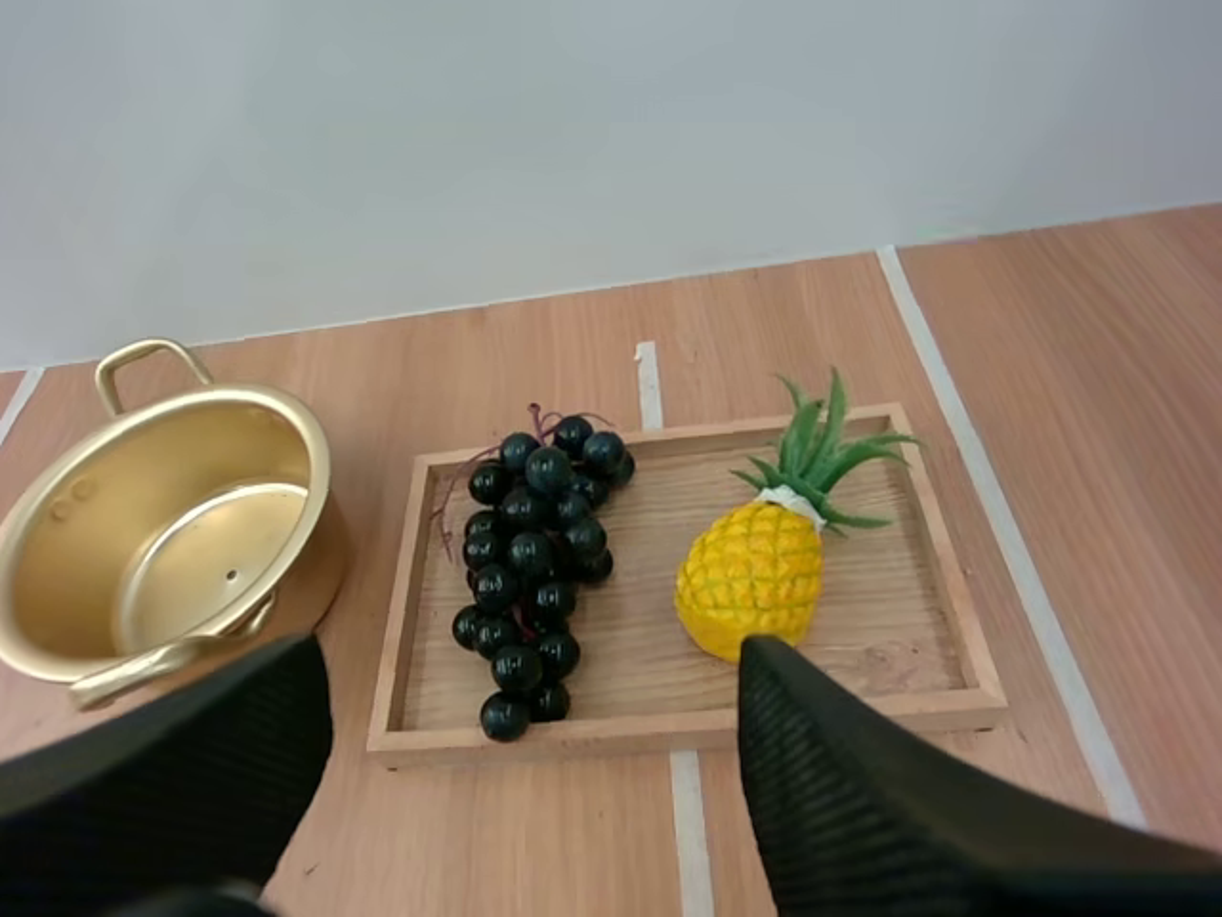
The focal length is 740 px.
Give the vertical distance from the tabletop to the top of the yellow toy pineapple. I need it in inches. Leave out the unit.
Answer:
2.6
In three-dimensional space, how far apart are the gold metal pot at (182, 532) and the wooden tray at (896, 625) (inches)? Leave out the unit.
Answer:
15.0
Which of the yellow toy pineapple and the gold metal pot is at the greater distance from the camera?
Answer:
gold metal pot
